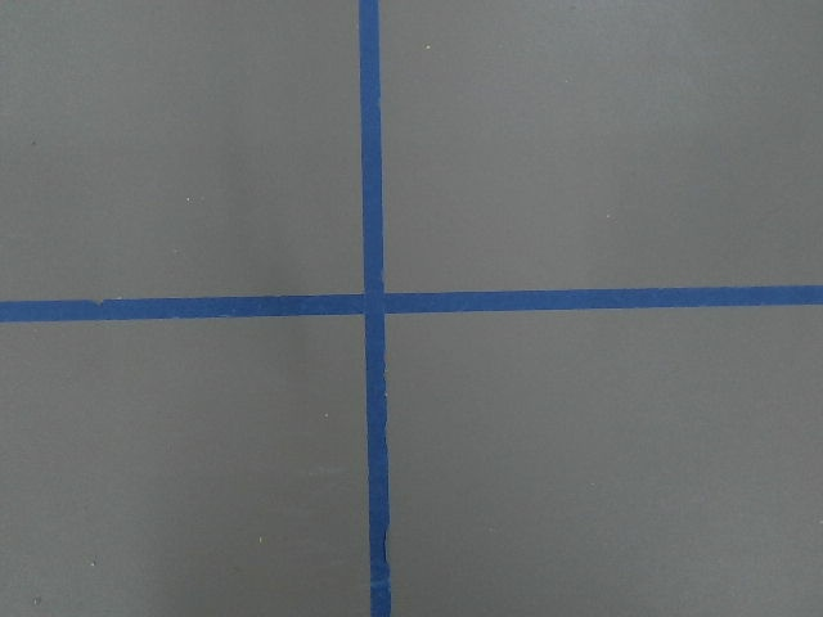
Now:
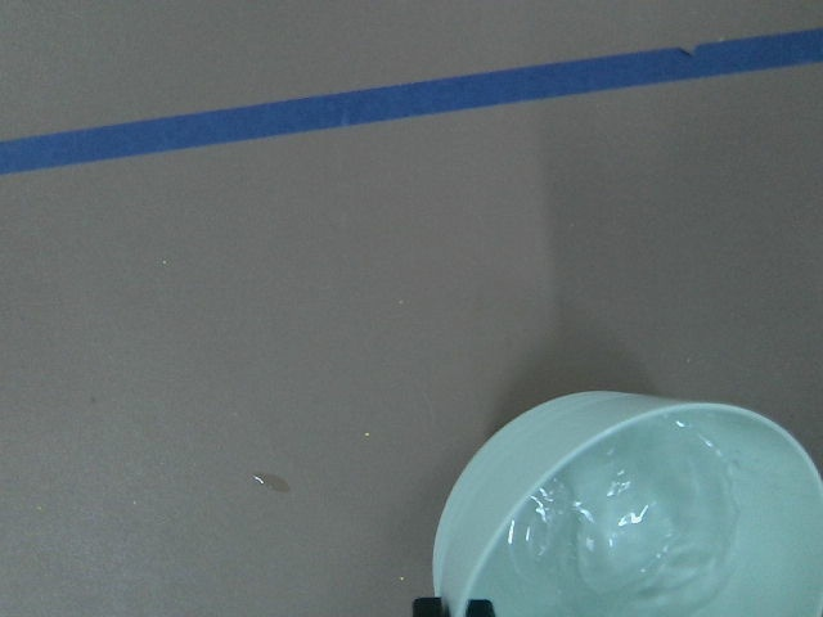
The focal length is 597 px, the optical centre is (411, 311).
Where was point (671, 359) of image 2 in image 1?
[98, 505]
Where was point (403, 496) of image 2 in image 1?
out of view
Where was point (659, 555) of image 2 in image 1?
out of view
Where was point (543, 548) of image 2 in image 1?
out of view
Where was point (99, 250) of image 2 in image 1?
out of view
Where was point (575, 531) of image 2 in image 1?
out of view
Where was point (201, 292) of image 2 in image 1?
out of view
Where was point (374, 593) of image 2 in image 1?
out of view
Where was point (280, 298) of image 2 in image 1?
out of view
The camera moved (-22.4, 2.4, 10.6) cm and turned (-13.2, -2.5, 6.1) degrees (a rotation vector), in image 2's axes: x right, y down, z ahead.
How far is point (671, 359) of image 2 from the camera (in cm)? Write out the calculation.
Match in image 1: (98, 505)
Lens distortion: small
Without the rotation = (98, 505) rotated by (13.2, 2.5, -6.1) degrees = (159, 387)
Parallax in x = 159 - 671 = -512 px
Pixels from centre = 159 - 411 = -252 px
Depth = (focal length * move right - pixels from centre * move ahead) / parallax = (597 * (-22.4) - (-252) * 10.6) / (-512) = (-13372.8 - (-2671.2)) / (-512) = -10701.6 / (-512) = 20.9 cm
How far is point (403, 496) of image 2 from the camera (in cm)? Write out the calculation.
Match in image 1: out of view, so can't triangulate
Depth ≈ 21.6 cm
